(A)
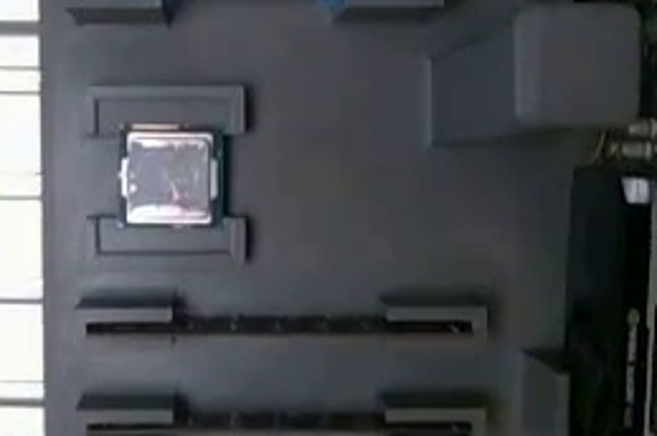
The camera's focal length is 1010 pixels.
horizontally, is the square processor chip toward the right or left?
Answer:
left
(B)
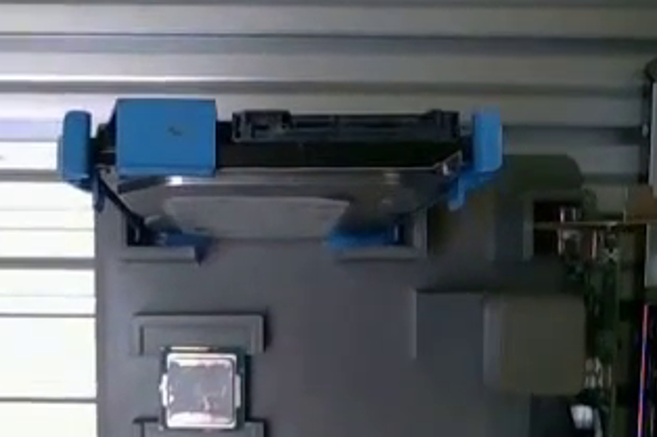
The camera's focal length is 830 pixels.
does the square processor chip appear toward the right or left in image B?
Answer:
left
